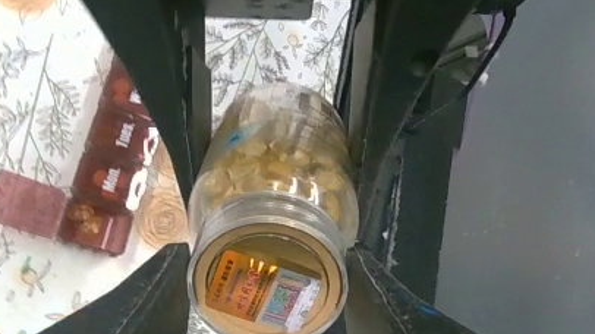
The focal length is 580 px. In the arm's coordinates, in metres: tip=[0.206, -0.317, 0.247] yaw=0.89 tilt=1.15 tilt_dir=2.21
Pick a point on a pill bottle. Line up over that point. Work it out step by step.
Pill bottle: pixel (273, 199)
Spot straight below the gripper: (267, 260)
Offset right in the image ≈ -0.004 m
Offset up in the image ≈ 0.013 m
Image right, in the arm's axes = (cos(yaw), sin(yaw)) = (cos(0.89), sin(0.89)) = (0.629, 0.777)
Image up, in the arm's axes = (-sin(yaw), cos(yaw)) = (-0.777, 0.629)
Move = offset right × image right + offset up × image up = -0.004 × (0.629, 0.777) + 0.013 × (-0.777, 0.629) = (-0.013, 0.005) m
Goal = tip + move = (0.206, -0.317) + (-0.013, 0.005) = (0.193, -0.312) m
Distance to move = √((-0.013)² + 0.005²) = 0.014 m
Already lined up (within 0.02 m)? 0.014 < 0.02, so yes
